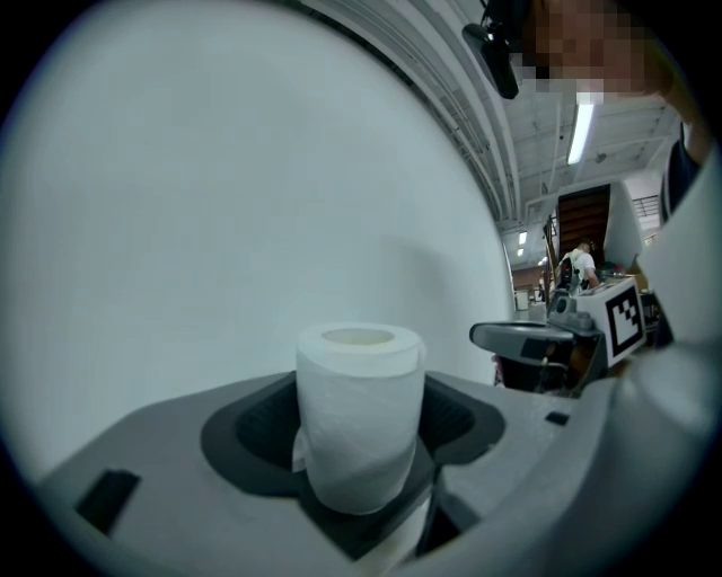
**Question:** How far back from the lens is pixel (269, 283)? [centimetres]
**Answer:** 11.9 centimetres.

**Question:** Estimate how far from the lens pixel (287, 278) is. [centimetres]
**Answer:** 12.9 centimetres.

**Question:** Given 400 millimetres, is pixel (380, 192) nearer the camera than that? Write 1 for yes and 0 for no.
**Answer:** 1

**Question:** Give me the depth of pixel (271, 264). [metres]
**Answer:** 0.122 metres.

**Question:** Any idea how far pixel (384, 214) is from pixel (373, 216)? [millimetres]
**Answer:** 25 millimetres.

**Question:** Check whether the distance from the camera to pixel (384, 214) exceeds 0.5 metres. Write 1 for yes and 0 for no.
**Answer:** 0

